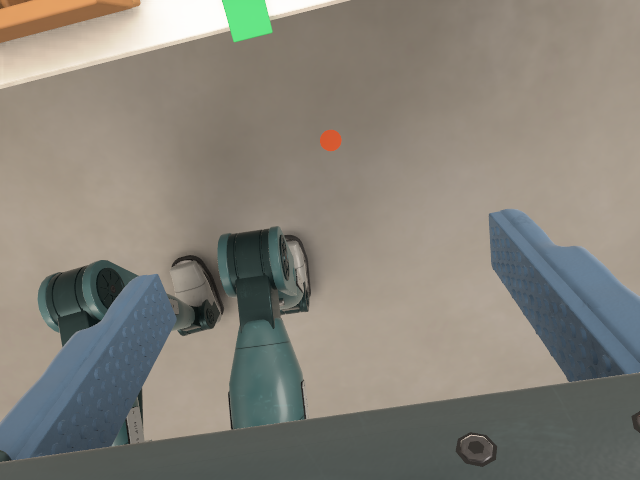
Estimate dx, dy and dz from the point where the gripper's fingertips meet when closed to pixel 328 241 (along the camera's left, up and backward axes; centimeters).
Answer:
(-2.1, 0.6, -99.9)

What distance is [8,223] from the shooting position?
3.679 ft

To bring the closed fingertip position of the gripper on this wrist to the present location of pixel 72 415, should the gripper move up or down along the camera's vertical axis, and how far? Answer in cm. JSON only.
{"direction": "down", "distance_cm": 3.0}

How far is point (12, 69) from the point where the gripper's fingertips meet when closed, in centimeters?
30.2

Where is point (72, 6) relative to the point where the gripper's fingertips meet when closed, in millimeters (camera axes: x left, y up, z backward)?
(130, 131, -82)

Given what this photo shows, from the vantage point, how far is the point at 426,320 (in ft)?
4.127

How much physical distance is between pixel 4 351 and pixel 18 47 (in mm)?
1283

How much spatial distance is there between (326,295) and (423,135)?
0.485 m

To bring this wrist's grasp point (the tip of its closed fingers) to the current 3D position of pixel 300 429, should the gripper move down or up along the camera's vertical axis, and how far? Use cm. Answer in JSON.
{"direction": "down", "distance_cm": 1.7}

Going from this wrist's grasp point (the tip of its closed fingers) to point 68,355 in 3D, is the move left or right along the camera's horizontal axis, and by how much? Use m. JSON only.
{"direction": "left", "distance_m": 0.066}

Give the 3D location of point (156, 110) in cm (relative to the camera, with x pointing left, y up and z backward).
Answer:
(36.6, 29.0, -100.9)

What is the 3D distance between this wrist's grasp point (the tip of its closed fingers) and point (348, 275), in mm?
1048

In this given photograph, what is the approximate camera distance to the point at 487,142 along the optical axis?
1.047 m

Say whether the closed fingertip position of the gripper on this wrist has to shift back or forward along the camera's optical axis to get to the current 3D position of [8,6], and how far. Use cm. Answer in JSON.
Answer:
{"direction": "forward", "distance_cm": 8.6}

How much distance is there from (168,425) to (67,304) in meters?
0.869

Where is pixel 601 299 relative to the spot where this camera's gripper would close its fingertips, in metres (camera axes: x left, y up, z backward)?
(-0.057, -0.002, 0.060)

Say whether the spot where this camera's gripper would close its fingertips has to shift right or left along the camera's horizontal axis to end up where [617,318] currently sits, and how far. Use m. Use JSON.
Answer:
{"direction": "right", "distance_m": 0.056}

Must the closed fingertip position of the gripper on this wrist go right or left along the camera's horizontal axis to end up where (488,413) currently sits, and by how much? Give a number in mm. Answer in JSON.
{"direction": "right", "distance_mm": 21}

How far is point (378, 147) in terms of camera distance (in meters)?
1.049

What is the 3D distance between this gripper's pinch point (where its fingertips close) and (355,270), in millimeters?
1042
